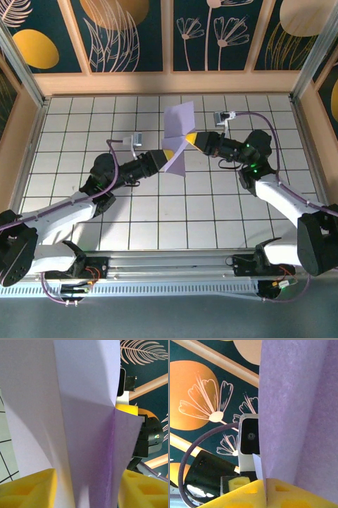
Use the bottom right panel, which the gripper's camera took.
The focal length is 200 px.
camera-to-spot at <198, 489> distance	28.7 cm.
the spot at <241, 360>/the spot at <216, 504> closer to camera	The spot at <216, 504>.
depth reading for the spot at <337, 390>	17.7 cm.
